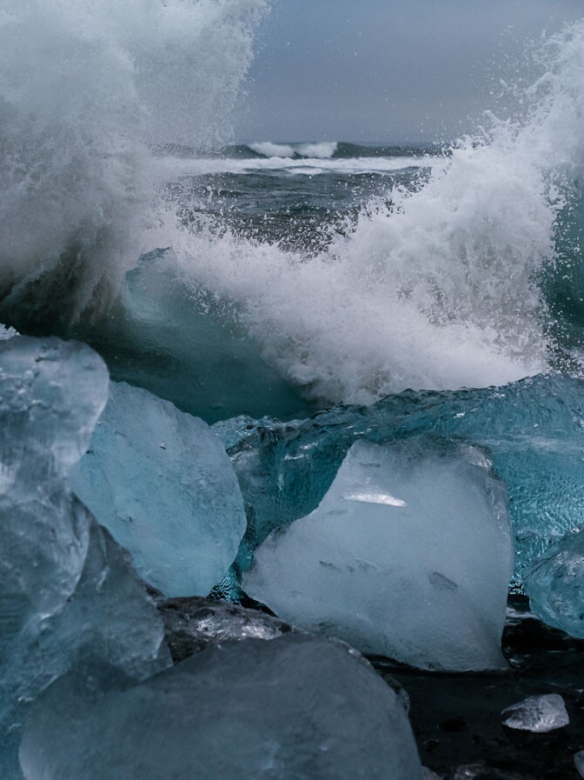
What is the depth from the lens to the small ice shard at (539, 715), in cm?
163.2
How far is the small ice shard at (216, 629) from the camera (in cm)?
169.2
